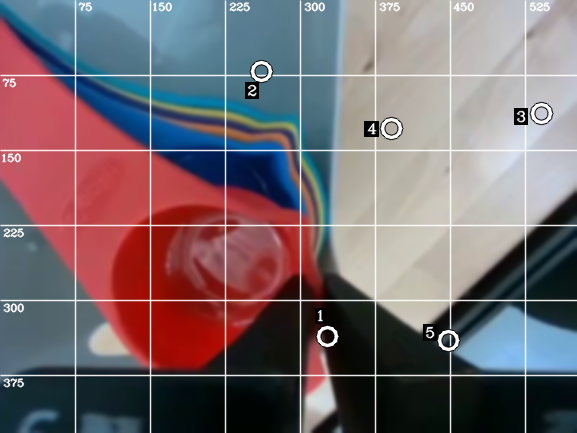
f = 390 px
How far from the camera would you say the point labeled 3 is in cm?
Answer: 22.6cm
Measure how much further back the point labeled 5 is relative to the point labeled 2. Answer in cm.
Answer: 7.9cm
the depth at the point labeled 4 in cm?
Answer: 21.3cm
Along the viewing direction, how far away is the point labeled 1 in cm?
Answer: 9.4cm
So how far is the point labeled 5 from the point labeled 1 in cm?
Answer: 20.1cm
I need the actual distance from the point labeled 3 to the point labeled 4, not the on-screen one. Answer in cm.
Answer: 9.1cm
